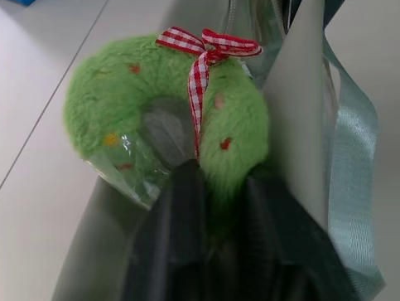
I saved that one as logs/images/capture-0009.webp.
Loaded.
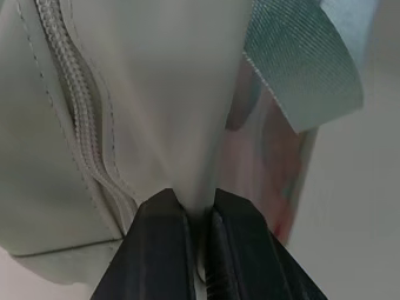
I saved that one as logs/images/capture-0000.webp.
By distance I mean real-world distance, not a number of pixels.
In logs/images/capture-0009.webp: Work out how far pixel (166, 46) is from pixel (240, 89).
2.8 centimeters
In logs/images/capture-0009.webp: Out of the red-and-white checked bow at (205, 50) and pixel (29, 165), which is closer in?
the red-and-white checked bow at (205, 50)
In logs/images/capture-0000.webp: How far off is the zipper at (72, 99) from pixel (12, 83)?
1.4 centimeters
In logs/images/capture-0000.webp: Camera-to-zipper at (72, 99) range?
9.2 centimeters
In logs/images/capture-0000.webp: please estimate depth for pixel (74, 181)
10.7 centimeters
